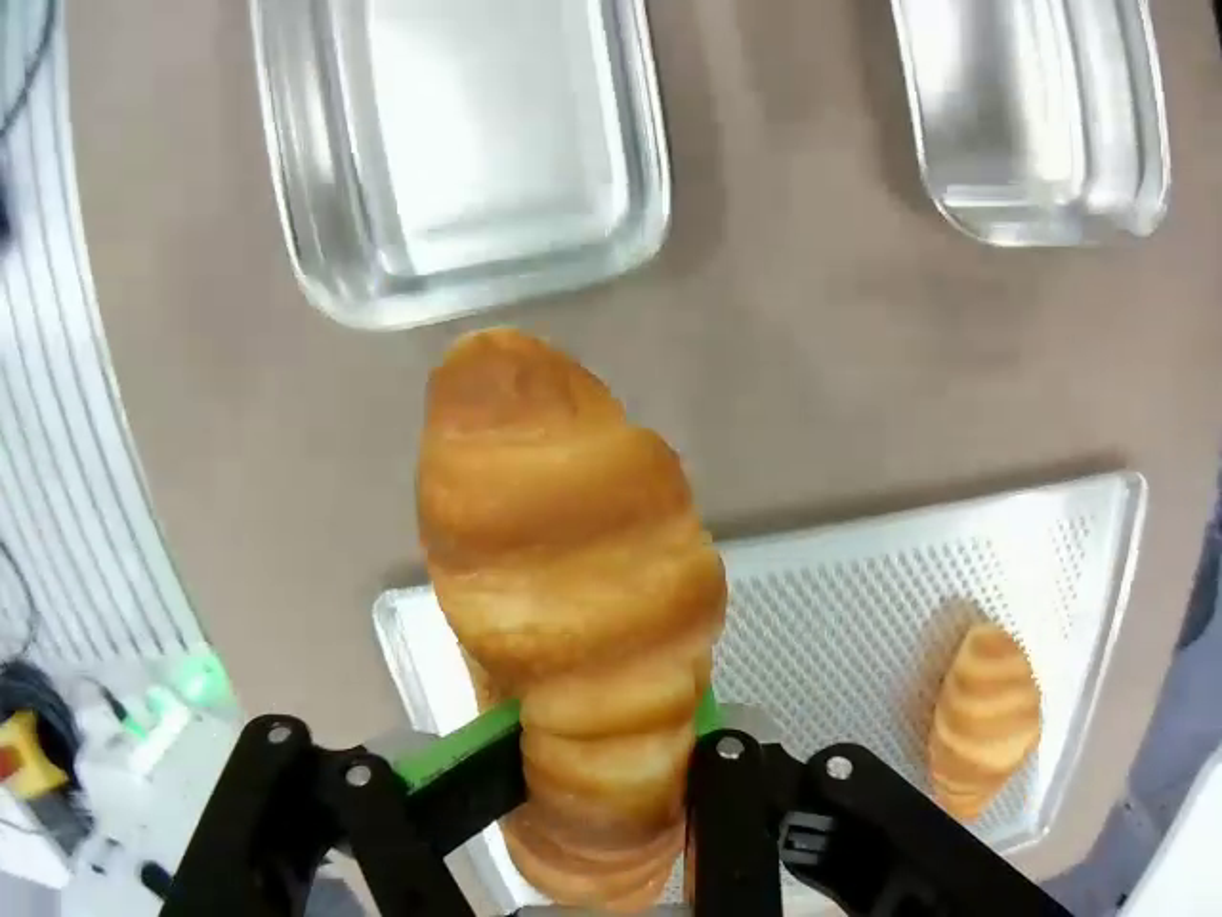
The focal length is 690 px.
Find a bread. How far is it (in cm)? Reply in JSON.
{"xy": [575, 564], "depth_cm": 10.0}
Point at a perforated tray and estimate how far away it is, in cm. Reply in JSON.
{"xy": [850, 612], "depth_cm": 32.6}
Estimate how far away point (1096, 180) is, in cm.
23.2
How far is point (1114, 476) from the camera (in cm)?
29.5
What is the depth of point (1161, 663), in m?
0.36
